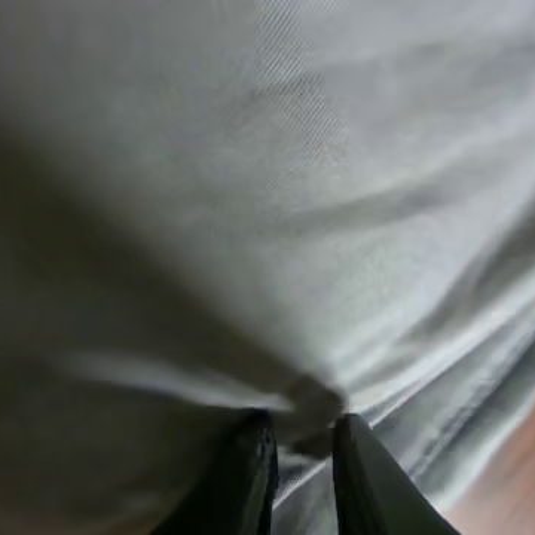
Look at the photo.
Horizontal alignment with the grey garment at [204, 208] requires moving which way, left or right?
Answer: Left
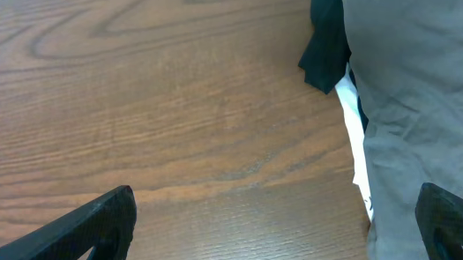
Horizontal alignment with the grey garment at [451, 7] requires moving which way, left or right?
Answer: Right
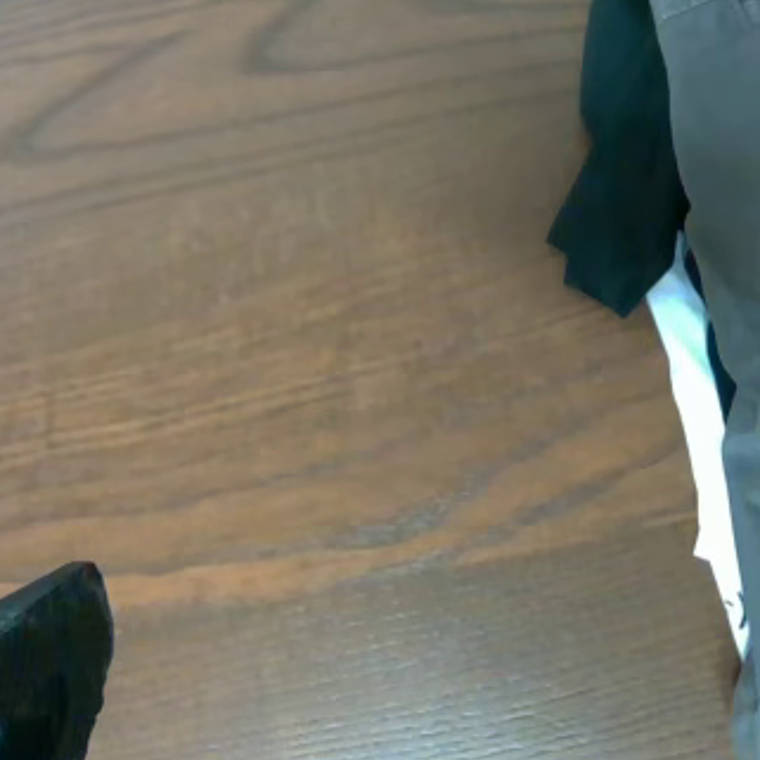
Horizontal alignment with the black garment at [621, 214] requires moving which way, left or right?
Answer: Right
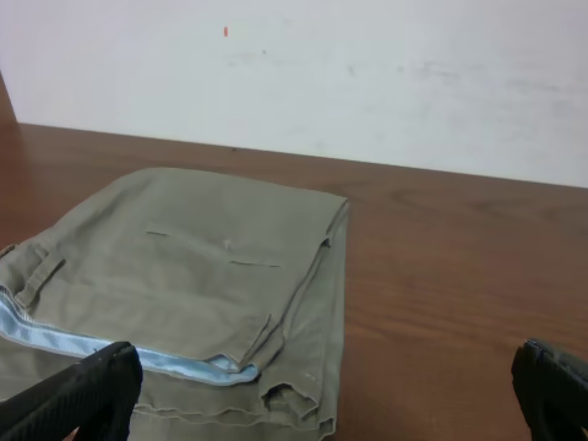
Horizontal alignment with the grey trousers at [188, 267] requires moving which way, left or right?
Answer: Left
